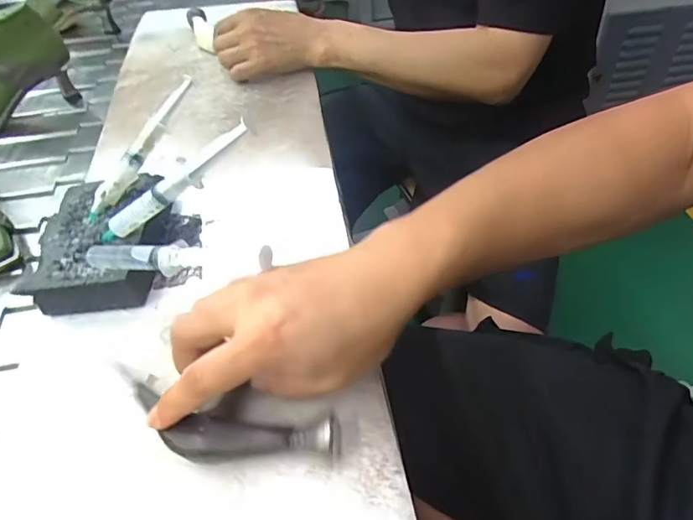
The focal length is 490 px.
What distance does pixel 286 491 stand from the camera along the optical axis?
0.290 meters

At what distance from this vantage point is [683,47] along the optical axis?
1228mm

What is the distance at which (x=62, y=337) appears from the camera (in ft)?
1.297

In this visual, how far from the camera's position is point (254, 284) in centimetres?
28.5

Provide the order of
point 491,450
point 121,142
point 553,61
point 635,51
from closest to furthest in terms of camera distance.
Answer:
point 491,450 → point 121,142 → point 553,61 → point 635,51

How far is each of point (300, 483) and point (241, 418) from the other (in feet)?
0.173

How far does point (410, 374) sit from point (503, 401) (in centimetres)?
9.9

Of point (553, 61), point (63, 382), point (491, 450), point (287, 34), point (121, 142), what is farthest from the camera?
point (553, 61)

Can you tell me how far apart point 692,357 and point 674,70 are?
785mm

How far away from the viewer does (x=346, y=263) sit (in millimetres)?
289

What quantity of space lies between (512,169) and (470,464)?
31.5 centimetres

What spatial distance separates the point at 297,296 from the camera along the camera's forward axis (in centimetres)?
27.3

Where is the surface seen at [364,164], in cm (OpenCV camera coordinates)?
(3.6, -17.8, 90.9)

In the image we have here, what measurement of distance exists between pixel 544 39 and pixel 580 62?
217 mm

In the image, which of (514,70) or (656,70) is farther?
(656,70)

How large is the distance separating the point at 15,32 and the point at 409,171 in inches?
24.31

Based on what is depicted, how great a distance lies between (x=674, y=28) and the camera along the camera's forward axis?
46.43 inches

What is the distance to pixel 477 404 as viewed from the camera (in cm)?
49.6

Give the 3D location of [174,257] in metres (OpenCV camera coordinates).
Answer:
(-0.116, -0.002, 0.337)

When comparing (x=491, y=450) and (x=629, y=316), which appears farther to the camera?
(x=629, y=316)

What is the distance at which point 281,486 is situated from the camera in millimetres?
291

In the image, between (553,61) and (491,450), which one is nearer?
(491,450)

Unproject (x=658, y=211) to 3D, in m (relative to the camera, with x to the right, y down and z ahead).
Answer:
(0.218, -0.034, 0.327)
